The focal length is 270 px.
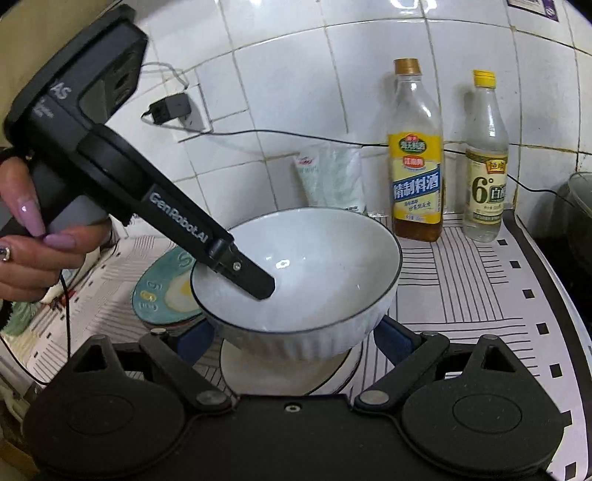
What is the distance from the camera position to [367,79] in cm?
33.7

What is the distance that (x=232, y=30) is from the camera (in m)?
0.326

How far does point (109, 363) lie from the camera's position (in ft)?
0.207

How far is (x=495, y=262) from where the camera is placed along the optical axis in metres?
0.306

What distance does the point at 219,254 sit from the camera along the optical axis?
0.130 meters

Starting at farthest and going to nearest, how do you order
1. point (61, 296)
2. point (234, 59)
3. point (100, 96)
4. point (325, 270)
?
point (61, 296), point (234, 59), point (325, 270), point (100, 96)

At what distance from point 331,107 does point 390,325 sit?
14.65 inches

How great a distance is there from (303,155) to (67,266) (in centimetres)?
37.5

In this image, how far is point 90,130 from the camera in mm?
86

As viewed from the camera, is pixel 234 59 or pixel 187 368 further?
pixel 234 59

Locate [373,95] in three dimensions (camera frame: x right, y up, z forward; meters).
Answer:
(0.125, 0.242, 0.351)

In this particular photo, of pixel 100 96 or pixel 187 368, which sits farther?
pixel 100 96

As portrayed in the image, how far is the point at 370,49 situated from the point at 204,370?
481mm

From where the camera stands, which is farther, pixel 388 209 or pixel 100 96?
pixel 388 209

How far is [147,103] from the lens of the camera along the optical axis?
0.433 metres

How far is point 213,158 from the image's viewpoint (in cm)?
48.2

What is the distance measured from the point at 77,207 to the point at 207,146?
40.2cm

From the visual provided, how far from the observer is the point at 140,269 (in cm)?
52.0

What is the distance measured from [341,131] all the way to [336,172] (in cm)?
7.2

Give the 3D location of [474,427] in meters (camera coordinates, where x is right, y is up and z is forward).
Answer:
(0.038, -0.036, 0.039)

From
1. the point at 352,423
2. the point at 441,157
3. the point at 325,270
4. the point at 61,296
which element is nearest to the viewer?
the point at 352,423

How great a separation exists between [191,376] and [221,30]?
1.591ft

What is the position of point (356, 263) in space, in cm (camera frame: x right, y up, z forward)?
(4.0, -0.5, 16.5)
